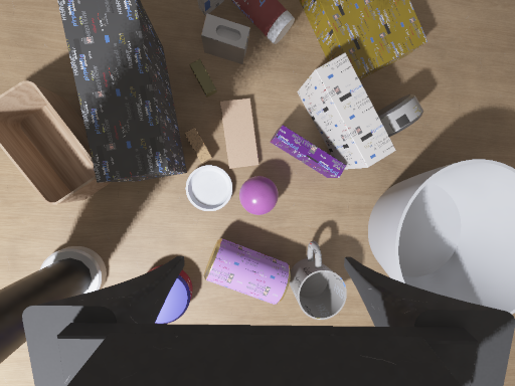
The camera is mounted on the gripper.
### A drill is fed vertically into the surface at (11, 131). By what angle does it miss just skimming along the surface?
0°.

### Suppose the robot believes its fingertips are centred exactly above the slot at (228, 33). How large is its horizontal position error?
0.25 meters.

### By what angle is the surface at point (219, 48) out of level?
90°.

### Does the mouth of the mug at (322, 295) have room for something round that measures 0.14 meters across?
No.

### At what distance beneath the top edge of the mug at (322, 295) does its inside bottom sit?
0.06 meters.

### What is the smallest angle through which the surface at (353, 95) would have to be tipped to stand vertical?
90°.

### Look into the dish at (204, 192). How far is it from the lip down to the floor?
0.01 meters.

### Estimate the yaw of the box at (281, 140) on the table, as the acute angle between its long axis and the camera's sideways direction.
31°.

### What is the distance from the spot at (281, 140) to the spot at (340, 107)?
0.09 meters.

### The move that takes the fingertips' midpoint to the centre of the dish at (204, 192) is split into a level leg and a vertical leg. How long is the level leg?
0.05 meters.

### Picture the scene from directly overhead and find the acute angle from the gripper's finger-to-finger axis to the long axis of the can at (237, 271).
22°.

